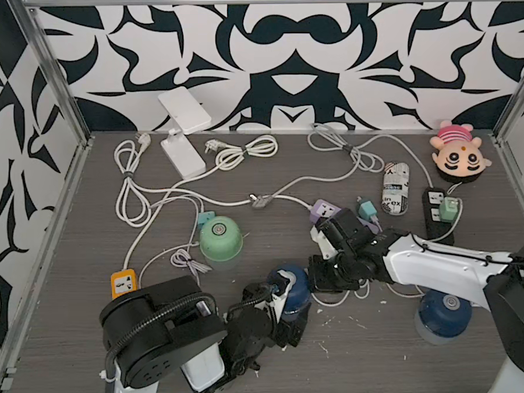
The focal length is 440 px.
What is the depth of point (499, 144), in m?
1.255
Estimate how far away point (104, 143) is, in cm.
120.9
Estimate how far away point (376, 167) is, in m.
1.134
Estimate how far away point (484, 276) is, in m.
0.516
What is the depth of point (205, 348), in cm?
50.8
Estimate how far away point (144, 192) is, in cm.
108.3
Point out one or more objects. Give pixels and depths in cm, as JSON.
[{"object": "cream thick power cord", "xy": [260, 201], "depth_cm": 104.9}, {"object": "white folding desk lamp", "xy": [187, 117], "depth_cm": 91.0}, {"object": "pink cartoon face toy", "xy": [457, 156], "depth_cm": 106.5}]
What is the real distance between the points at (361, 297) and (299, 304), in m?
0.166
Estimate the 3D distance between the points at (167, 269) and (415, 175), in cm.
65.2
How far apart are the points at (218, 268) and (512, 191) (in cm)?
77.0
